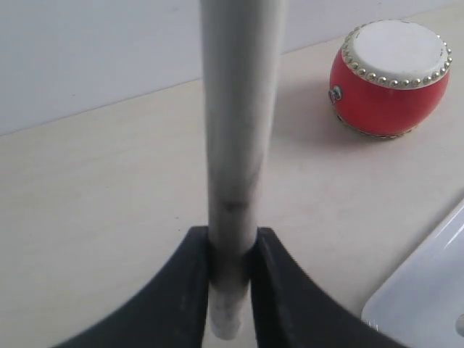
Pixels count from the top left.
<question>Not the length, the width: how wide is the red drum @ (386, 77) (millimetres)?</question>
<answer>132 mm</answer>
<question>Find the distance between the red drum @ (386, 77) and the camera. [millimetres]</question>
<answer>405 mm</answer>
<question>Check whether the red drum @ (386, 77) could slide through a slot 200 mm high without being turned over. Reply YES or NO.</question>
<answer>YES</answer>
